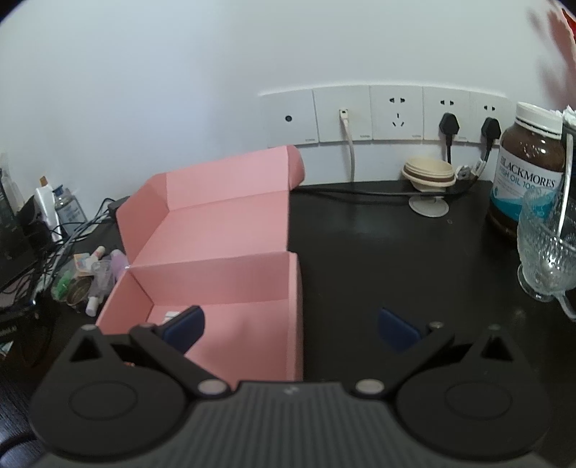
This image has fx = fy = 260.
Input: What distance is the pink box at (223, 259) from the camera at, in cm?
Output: 22.6
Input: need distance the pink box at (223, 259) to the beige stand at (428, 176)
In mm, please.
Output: 297
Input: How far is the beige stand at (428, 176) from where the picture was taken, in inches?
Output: 13.1
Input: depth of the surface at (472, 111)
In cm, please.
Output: 31.3
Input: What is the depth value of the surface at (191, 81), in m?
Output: 0.359
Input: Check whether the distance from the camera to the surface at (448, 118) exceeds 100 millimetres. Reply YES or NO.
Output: YES.
